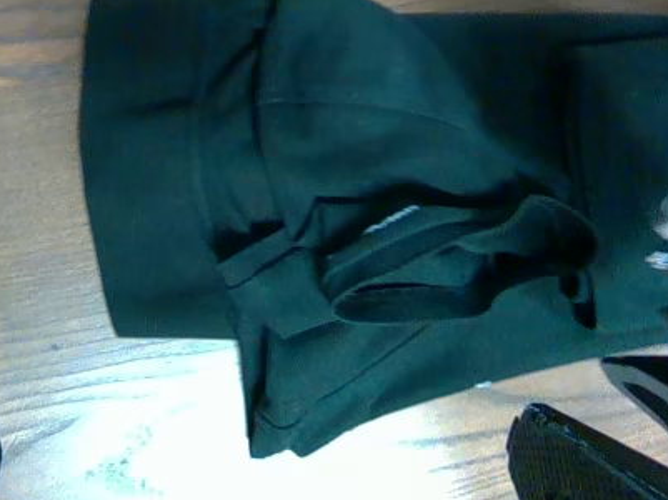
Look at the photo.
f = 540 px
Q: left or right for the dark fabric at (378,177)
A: Right
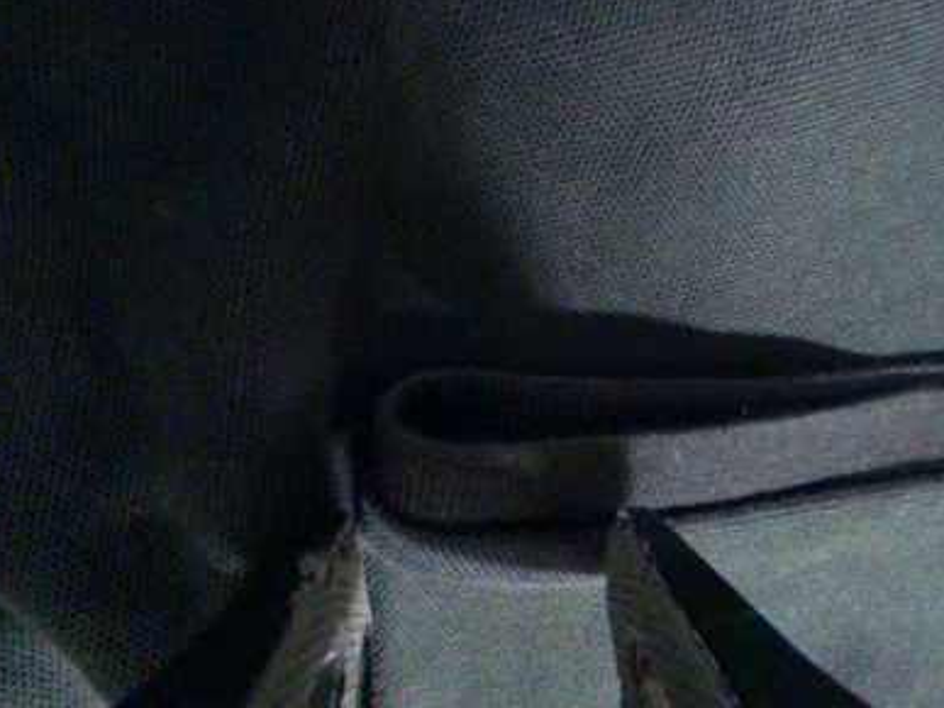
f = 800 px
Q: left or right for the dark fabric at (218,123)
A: Left
